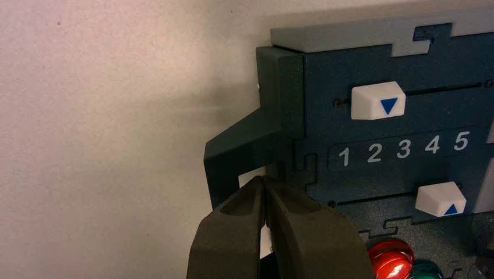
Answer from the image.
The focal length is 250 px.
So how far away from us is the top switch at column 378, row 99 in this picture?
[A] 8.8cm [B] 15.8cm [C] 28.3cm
[A]
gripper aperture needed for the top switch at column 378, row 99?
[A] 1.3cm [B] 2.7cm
[A]
